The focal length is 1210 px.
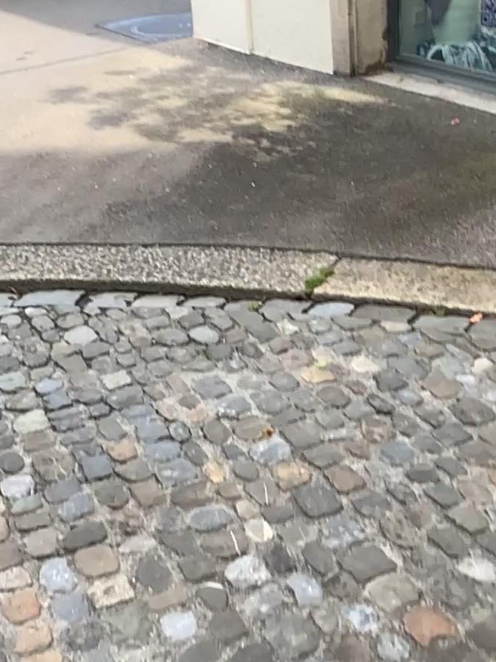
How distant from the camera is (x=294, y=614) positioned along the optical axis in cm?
241

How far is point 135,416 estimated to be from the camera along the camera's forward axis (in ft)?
10.8

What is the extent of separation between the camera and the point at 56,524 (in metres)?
2.83

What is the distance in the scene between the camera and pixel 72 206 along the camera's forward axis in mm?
4874

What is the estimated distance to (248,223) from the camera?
14.7 feet

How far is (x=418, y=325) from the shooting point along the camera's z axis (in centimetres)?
361

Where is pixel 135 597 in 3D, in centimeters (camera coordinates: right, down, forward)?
(-23, 55, 253)

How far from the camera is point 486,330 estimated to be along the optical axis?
3.53 m

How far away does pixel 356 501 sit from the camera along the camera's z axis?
277cm

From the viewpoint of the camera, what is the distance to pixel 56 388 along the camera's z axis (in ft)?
11.5
